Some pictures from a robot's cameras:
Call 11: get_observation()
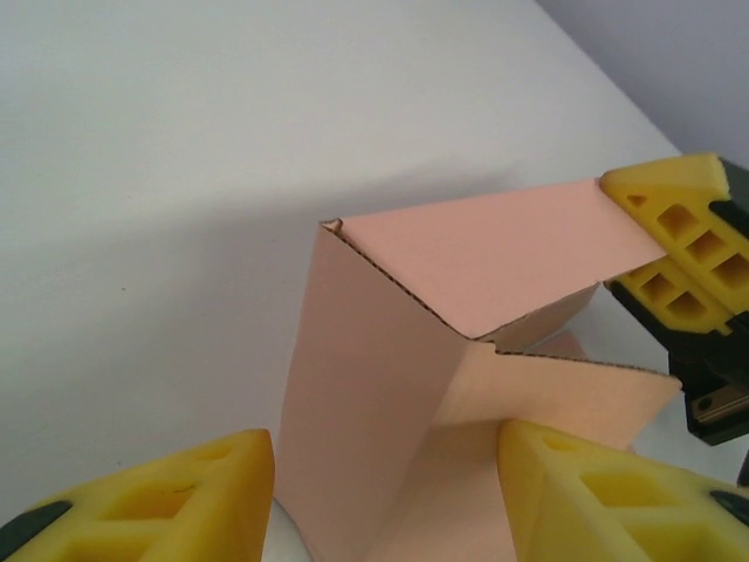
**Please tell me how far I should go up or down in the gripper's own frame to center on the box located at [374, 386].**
Up 1.4 centimeters

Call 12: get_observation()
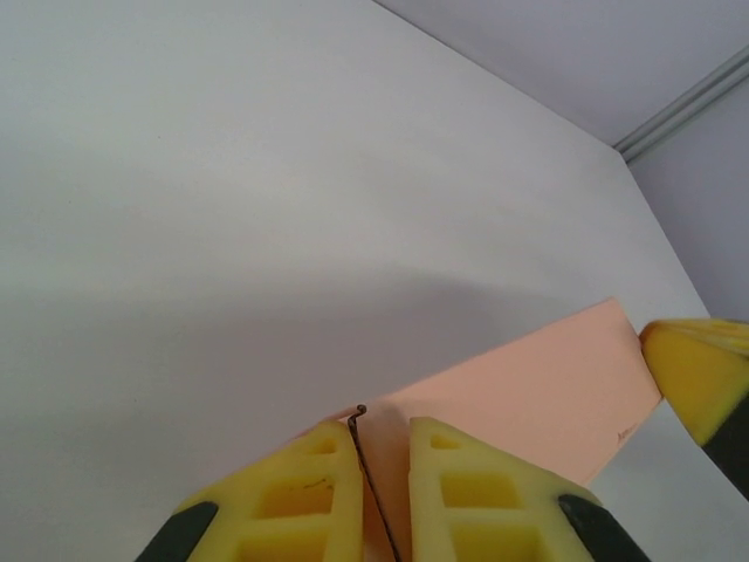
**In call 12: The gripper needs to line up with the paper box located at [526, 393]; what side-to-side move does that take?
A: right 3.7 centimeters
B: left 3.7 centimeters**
A

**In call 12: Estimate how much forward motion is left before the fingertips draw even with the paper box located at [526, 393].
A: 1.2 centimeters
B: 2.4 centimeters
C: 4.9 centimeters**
B

